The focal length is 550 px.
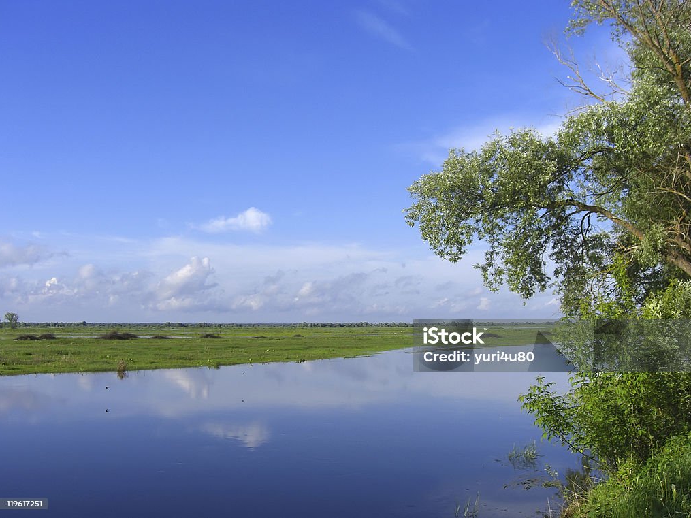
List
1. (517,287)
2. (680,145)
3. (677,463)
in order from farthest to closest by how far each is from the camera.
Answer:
(517,287) > (680,145) > (677,463)

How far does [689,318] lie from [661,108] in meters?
7.03

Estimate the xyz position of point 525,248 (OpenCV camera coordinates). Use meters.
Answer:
(6.84, -0.41, 20.75)

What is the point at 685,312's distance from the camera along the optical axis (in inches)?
579

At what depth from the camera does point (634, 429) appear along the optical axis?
13972mm

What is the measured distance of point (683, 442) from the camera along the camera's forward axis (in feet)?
43.6

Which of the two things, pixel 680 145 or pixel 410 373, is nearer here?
pixel 680 145

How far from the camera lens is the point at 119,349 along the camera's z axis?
6936 cm

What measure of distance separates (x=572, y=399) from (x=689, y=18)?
1378 cm

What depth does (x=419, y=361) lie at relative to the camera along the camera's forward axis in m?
71.6

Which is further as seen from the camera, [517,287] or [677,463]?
[517,287]

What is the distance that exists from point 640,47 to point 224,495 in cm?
2148

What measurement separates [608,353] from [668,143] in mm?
7947

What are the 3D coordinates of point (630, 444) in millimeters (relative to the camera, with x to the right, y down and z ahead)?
(7374, 4796, 14191)

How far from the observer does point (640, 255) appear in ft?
56.7

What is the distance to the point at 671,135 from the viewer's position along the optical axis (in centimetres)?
1721

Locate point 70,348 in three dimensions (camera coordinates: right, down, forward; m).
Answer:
(-33.63, 10.99, 66.99)

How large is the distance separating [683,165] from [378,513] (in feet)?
49.4

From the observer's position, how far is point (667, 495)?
1199 centimetres

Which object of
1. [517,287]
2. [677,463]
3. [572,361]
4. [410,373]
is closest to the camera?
[677,463]

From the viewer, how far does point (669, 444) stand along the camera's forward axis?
13.3 metres

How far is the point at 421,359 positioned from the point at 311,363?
18049 mm

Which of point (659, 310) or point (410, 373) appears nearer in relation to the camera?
point (659, 310)
